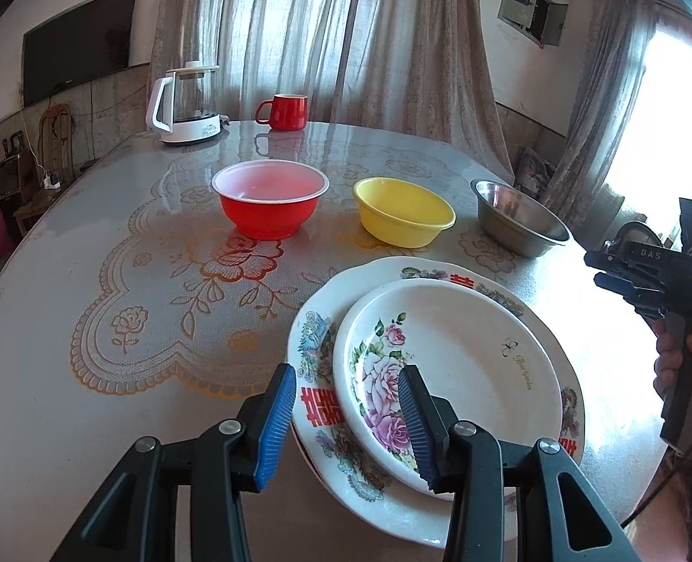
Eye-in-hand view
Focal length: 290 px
Tell me if the surface at (256, 166) is farther away than the surface at (147, 96). -> No.
Compute the depth of the surface at (219, 104) in camera coordinates. Use m. Round it. -> 1.4 m.
From the camera, how far is the surface at (376, 140), in m? Round it. -> 0.7 m.
From the camera's viewpoint, is the surface at (549, 127) closer in than the surface at (410, 271)? -> No.
